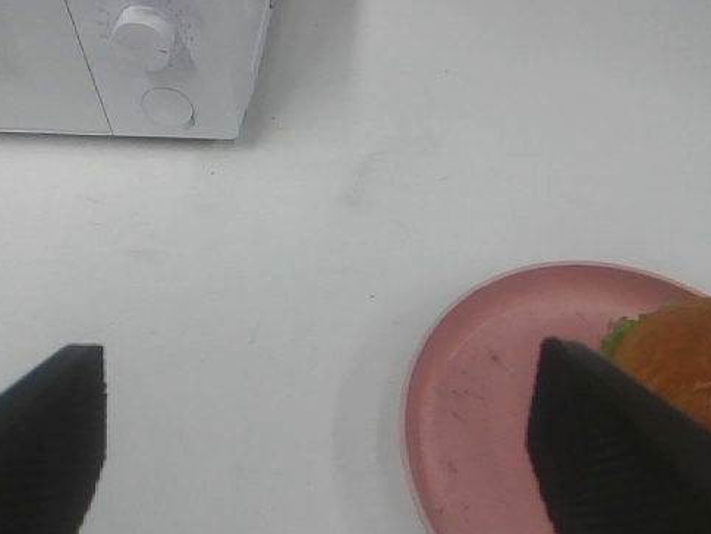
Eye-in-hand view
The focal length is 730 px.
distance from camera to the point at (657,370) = 32.4 centimeters
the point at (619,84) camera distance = 57.1 centimeters
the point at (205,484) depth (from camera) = 38.0 centimeters
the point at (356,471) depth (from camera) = 38.5 centimeters
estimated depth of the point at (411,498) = 37.8 centimeters
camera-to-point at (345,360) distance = 42.2 centimeters
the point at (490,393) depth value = 41.1 centimeters
